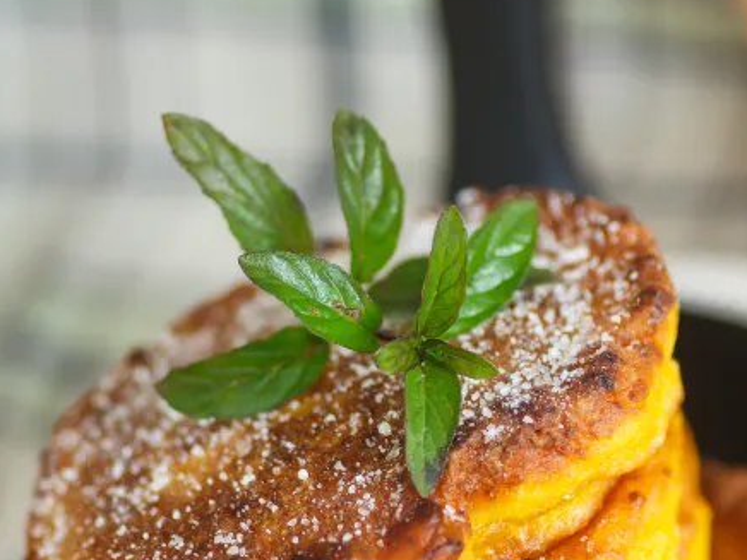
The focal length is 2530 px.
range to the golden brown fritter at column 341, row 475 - 283 mm
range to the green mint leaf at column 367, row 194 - 297 mm
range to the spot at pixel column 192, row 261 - 509 mm
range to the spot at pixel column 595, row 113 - 521 mm
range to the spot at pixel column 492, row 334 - 295 mm
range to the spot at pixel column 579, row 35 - 522 mm
